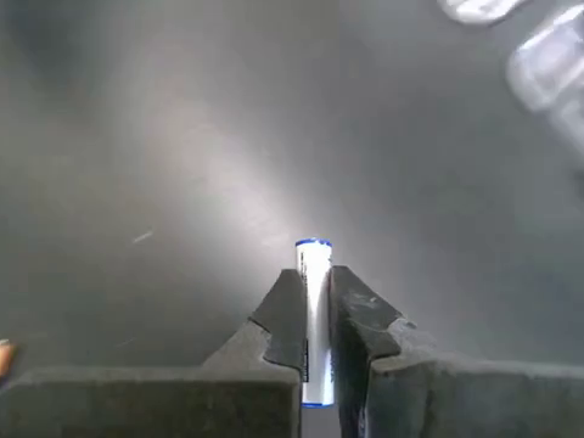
The spot at pixel (215,62) appears at a camera distance of 23.1 centimetres.
The z-distance from the camera to the spot at pixel (86,274) is 18.4 centimetres.
In camera coordinates, the spot at pixel (28,421) has a depth of 3.4 centimetres.
Along the camera's viewing axis, the spot at pixel (428,164) is 24.5 centimetres out.
From the spot at pixel (153,35) to the spot at pixel (28,421) it is 23.7 centimetres.
Along the camera's viewing axis, the spot at pixel (430,190) is 24.0 centimetres out.
The camera sees the spot at pixel (153,35) at a depth of 22.6 centimetres.
